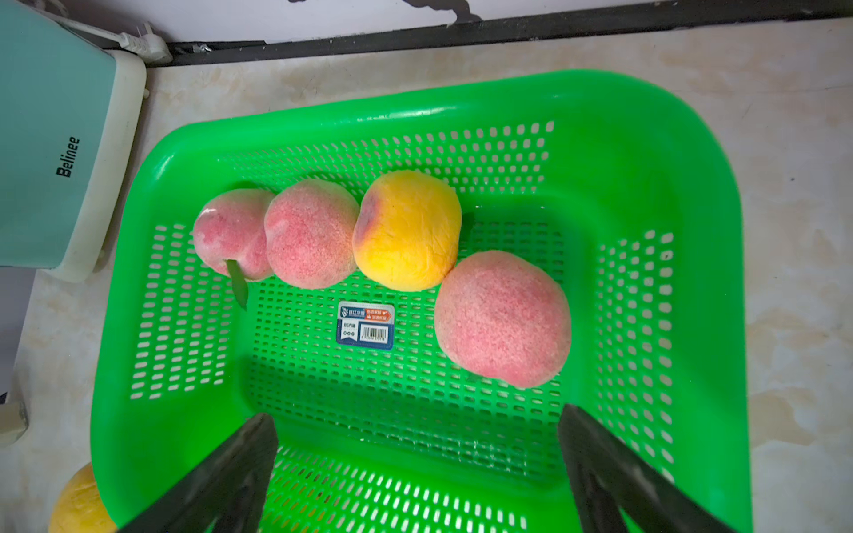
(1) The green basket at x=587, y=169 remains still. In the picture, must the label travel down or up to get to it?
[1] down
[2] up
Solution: [2]
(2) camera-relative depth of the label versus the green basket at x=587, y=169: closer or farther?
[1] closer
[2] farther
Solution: [2]
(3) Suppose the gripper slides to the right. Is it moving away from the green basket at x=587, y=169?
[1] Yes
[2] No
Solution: [2]
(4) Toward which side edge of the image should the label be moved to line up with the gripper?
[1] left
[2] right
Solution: [2]
